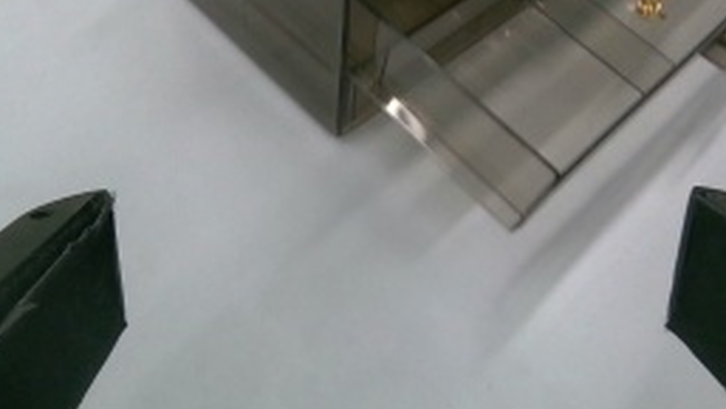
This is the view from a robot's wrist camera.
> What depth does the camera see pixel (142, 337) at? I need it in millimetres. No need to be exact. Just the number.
194
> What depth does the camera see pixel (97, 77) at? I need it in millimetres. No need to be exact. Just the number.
239
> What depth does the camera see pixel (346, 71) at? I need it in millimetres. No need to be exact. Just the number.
201
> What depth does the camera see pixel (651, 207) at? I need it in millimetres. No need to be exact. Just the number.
235
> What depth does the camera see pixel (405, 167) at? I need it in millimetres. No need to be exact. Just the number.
232
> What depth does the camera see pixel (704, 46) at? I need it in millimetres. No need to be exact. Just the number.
197
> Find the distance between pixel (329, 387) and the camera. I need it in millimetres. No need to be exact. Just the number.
192
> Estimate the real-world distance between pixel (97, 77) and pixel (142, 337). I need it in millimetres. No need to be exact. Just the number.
110
